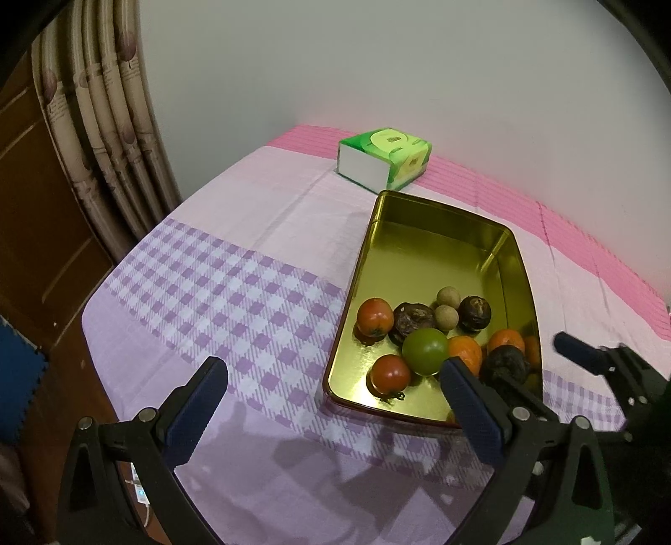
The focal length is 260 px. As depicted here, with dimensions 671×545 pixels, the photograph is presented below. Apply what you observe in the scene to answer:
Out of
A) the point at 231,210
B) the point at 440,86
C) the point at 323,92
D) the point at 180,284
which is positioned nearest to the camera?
the point at 180,284

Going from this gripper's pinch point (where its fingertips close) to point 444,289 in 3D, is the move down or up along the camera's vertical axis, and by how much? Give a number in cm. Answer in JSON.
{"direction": "up", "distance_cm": 2.9}

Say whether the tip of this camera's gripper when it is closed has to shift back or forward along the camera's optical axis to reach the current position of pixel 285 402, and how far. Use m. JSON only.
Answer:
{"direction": "forward", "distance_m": 0.054}

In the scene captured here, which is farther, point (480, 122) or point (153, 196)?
point (153, 196)

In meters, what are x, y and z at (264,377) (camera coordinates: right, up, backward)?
(-0.056, -0.075, -0.195)

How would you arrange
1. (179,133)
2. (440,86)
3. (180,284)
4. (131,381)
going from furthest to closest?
(179,133) > (440,86) > (180,284) > (131,381)

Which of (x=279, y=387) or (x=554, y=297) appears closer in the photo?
(x=279, y=387)

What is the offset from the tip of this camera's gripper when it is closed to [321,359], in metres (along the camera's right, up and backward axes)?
(-0.010, -0.027, -0.078)

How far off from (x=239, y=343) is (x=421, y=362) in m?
0.150

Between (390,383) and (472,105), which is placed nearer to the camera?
(390,383)

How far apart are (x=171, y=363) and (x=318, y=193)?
0.282 m

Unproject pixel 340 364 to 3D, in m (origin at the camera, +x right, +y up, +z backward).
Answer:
(0.005, -0.066, -0.205)

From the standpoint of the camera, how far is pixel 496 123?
343 millimetres

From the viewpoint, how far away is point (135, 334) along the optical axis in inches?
8.03

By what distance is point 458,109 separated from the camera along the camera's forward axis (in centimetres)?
36.2

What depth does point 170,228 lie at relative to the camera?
297 millimetres

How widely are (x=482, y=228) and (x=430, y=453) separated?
0.253 metres

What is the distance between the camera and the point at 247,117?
561mm

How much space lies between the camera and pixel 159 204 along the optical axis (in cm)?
89.3

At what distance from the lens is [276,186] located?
355mm

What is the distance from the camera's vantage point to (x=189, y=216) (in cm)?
31.2

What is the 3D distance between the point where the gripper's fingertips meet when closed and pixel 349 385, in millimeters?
80

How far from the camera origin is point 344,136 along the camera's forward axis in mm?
483

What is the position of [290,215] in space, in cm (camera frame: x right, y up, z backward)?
(-5.4, 8.6, -31.4)

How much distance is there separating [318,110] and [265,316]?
49.4cm

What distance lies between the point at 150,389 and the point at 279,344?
0.132 meters

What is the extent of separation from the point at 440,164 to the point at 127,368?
576 millimetres
